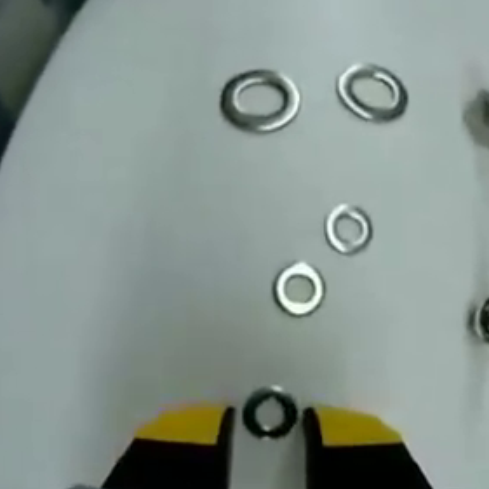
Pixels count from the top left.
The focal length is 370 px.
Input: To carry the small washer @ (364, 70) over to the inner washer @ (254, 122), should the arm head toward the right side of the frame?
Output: no
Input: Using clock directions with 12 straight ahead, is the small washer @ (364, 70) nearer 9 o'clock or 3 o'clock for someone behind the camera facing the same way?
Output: 3 o'clock
